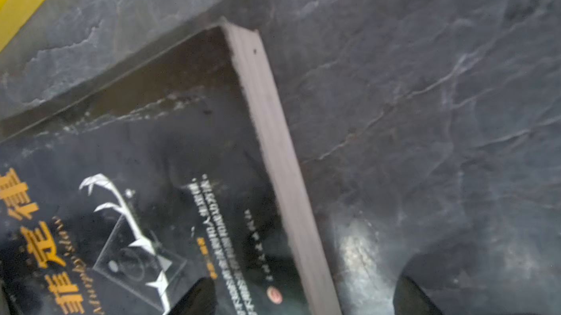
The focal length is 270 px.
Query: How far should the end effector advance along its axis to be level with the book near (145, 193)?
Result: 27 mm
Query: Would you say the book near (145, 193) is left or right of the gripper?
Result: left
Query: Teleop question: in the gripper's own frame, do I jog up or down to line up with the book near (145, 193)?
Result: up
